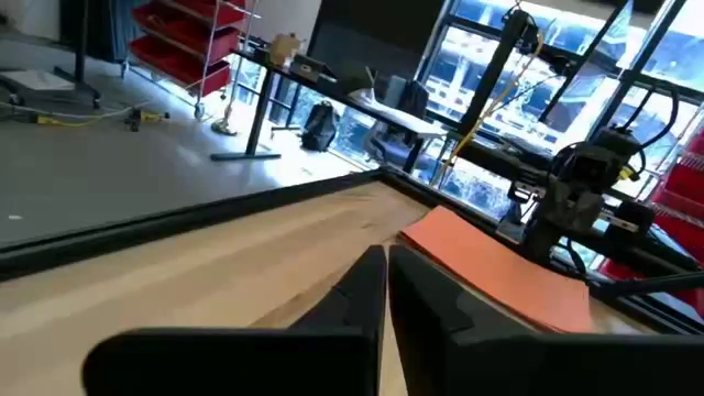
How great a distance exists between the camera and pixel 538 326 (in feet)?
1.560

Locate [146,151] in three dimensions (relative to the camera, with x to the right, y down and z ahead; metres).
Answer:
(-1.407, -0.340, 2.384)

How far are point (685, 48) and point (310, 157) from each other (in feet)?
10.280

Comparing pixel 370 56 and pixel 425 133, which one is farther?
pixel 370 56

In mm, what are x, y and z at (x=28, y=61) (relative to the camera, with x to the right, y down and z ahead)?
(-2584, -1110, 2783)

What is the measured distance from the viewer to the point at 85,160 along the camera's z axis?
6.655 ft

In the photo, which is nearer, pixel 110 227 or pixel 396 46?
pixel 110 227

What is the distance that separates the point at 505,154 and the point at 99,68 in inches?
158.40

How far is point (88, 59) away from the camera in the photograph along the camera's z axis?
350.9 cm

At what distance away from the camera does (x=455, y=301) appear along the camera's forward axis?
68 mm

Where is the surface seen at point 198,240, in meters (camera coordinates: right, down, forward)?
(-0.171, 0.042, 0.387)

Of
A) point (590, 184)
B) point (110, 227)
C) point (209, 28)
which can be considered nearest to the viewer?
point (110, 227)

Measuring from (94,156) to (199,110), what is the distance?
4.474 feet

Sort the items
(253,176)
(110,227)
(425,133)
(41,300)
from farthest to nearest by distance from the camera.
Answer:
(253,176), (425,133), (110,227), (41,300)

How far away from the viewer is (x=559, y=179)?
1.793 feet

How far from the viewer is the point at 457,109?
3335mm

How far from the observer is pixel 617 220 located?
50.6cm

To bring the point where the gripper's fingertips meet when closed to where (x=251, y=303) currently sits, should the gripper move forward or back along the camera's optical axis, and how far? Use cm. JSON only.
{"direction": "forward", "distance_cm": 22.2}

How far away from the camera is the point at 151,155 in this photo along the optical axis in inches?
92.98

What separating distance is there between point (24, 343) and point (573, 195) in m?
0.619

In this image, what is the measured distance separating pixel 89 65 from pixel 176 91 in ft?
2.739

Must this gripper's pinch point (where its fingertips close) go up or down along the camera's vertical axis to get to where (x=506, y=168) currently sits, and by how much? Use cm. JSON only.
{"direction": "up", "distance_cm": 11.8}

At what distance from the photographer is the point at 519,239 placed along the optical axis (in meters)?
0.728

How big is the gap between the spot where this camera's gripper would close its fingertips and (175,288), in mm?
274

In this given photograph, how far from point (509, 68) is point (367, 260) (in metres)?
1.267

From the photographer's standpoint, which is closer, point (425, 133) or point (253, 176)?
point (425, 133)

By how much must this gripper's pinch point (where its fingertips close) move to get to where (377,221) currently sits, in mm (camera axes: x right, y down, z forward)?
(27, 14, 486)
